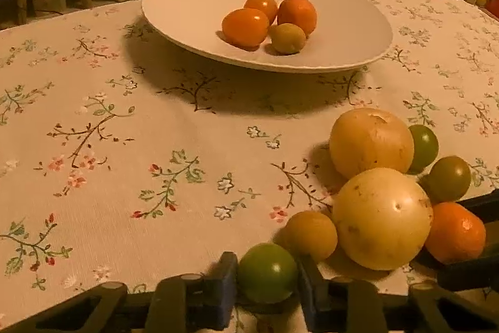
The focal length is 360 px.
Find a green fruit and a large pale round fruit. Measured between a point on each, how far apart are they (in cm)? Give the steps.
Green fruit: at (268, 271), depth ≈ 15.0 cm
Large pale round fruit: at (381, 214), depth ≈ 15.9 cm
Difference in the image plane ≈ 5.7 cm
Depth difference = 15.9 − 15.0 = 0.9 cm
Straight-line distance = √(difference in the image plane² + depth difference²) = √(5.7² + 0.9²) = 5.8 cm
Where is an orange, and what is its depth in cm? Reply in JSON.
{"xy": [457, 233], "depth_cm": 16.8}
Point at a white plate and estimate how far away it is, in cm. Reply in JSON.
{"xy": [186, 6], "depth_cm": 28.9}
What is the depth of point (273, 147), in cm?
22.6
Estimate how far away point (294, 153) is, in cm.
22.5
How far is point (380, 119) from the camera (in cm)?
19.9
